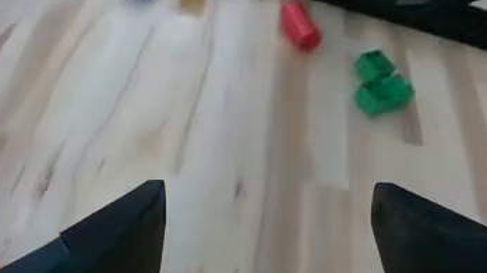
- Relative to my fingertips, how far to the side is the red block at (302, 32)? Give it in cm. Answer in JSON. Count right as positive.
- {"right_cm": 7.1}
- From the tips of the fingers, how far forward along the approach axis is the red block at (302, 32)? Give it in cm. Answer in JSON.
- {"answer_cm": 42.7}
